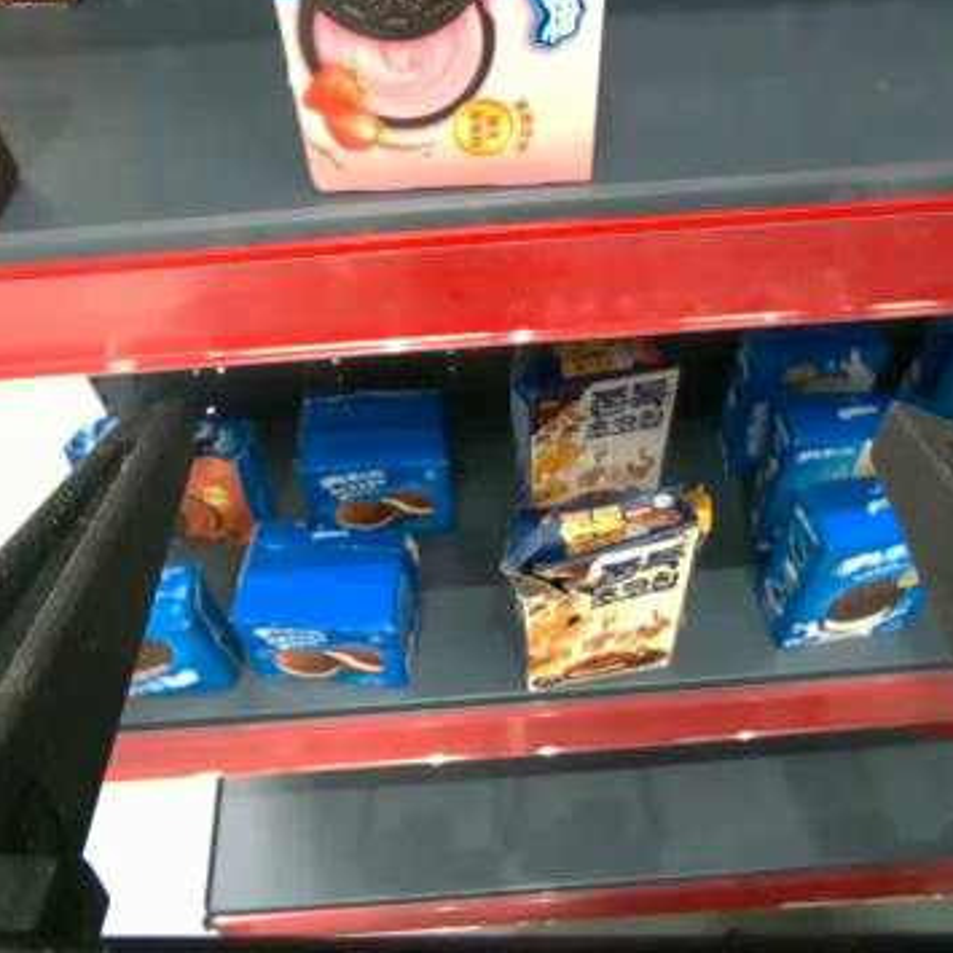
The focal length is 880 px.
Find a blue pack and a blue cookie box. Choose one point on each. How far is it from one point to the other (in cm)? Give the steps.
Blue pack: at (323, 608), depth ≈ 55.3 cm
Blue cookie box: at (844, 551), depth ≈ 53.0 cm
Gap across the image ≈ 32.1 cm
Depth gap = 55.3 − 53.0 = 2.3 cm
Total distance = √(gap across the image² + depth gap²) = √(32.1² + 2.3²) = 32.2 cm
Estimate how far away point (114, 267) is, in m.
0.281
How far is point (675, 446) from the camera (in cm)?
71.7
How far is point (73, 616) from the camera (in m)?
0.090
